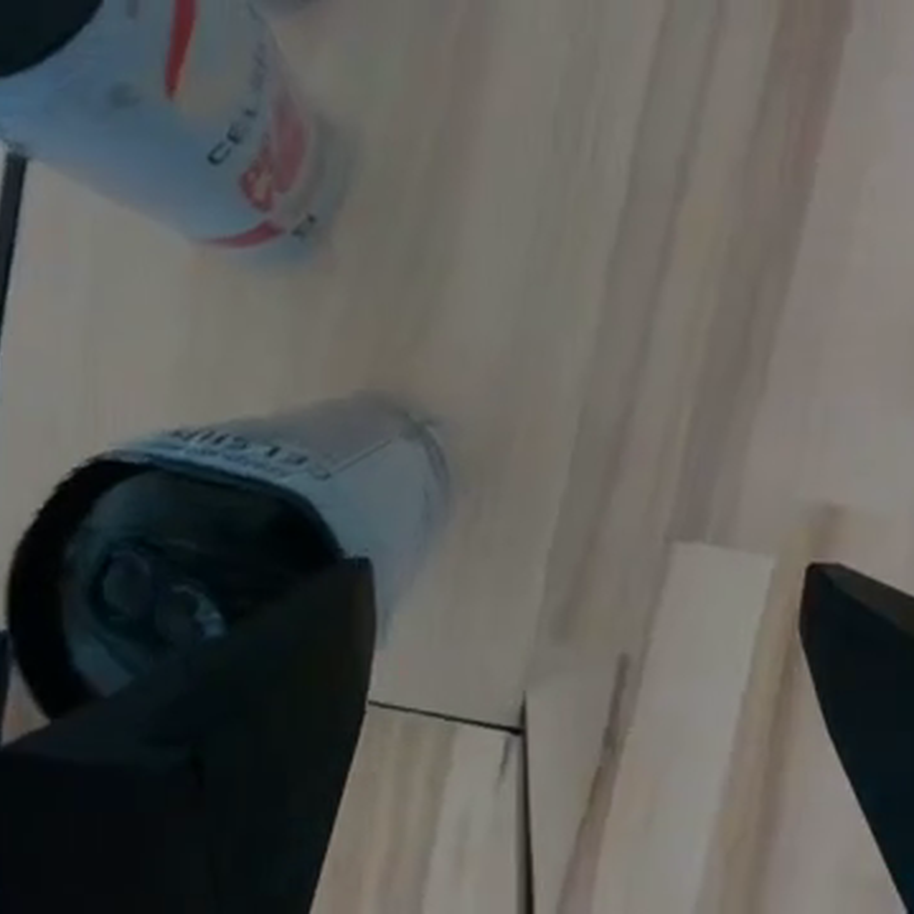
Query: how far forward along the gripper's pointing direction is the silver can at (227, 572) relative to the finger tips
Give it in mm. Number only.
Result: 12
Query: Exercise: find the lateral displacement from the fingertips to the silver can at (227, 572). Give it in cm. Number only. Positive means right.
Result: -5.6
